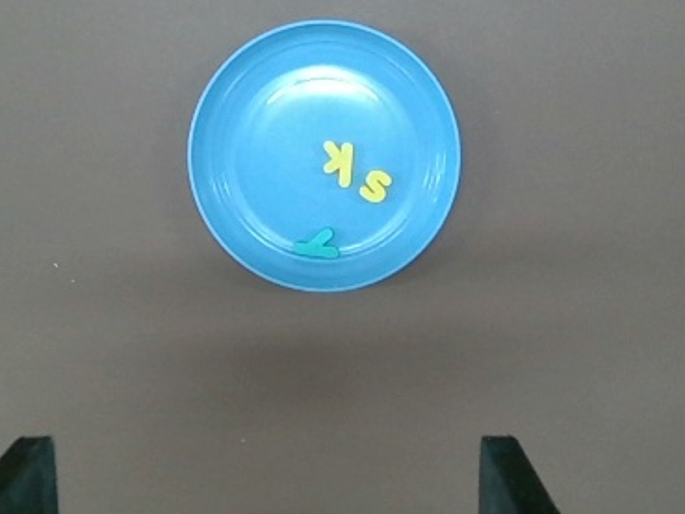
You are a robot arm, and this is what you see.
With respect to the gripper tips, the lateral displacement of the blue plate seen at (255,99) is 0.035 meters to the left.
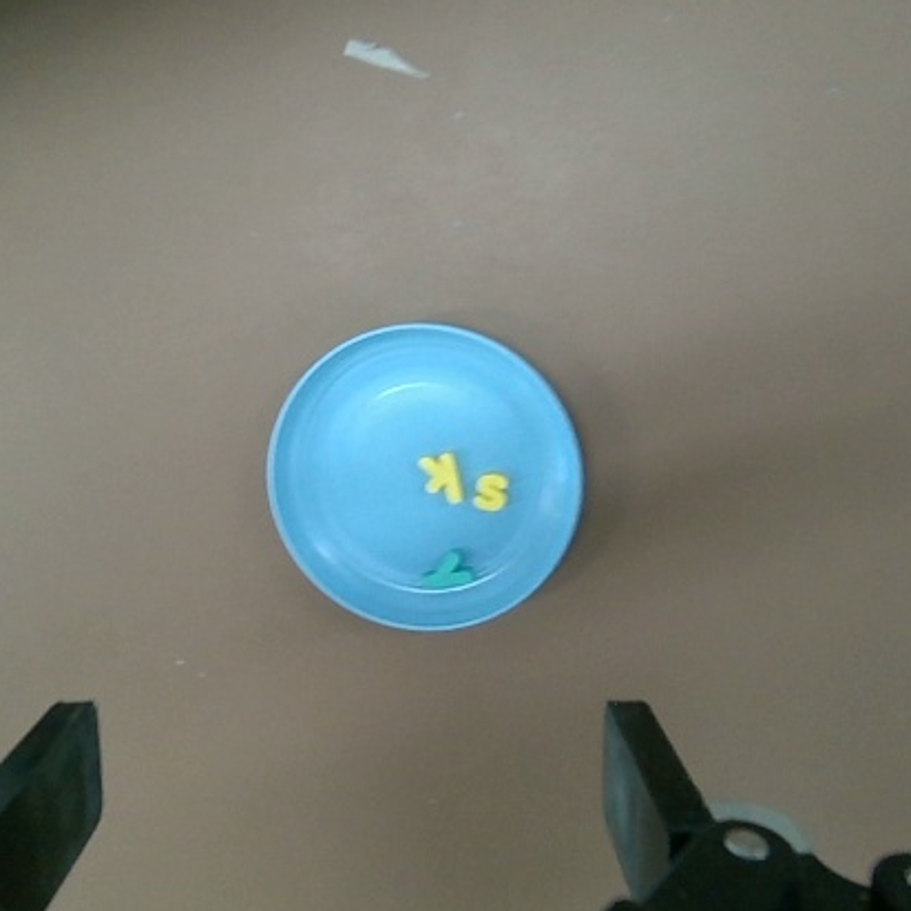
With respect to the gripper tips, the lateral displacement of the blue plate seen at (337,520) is 0.038 meters to the left.
